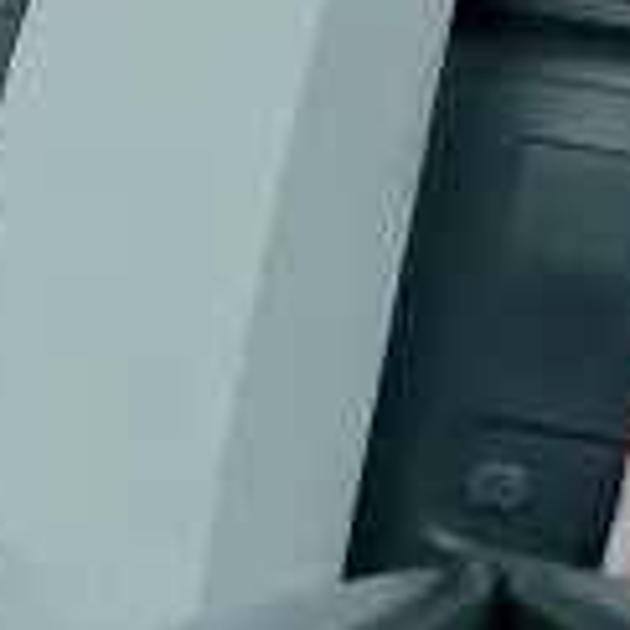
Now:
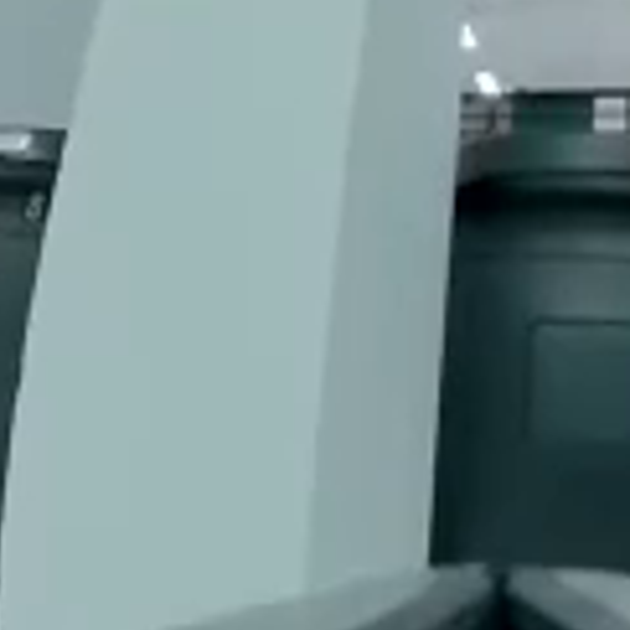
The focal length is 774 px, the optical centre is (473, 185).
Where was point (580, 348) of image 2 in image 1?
[563, 172]
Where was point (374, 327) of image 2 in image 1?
[356, 87]
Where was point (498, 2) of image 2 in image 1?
out of view
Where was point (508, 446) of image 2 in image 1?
[480, 260]
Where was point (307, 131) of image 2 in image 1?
out of view
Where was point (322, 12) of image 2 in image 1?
out of view
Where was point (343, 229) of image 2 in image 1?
out of view
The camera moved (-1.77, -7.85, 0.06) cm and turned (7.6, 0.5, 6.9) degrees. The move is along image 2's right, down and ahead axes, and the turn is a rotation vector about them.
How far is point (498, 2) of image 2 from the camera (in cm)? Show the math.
Same point in image 1: out of view, so can't triangulate
Estimated depth ≈ 703.5 cm
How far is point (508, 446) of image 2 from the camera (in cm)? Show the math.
Same point in image 1: (480, 260)
Lens distortion: too large to triangulate
Estimated depth ≈ 67.9 cm
